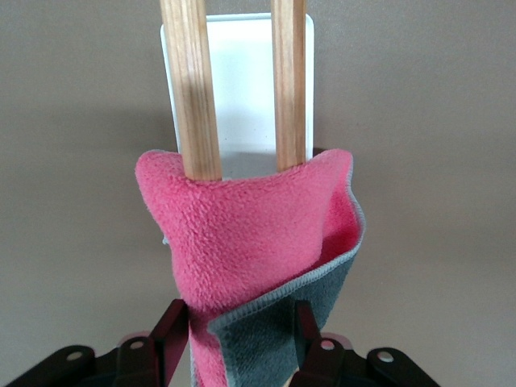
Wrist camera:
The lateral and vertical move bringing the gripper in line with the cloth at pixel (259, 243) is 1.0 centimetres right and 4.5 centimetres up.
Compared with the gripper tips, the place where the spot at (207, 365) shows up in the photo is lower.
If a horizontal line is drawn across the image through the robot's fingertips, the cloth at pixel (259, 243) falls above it.
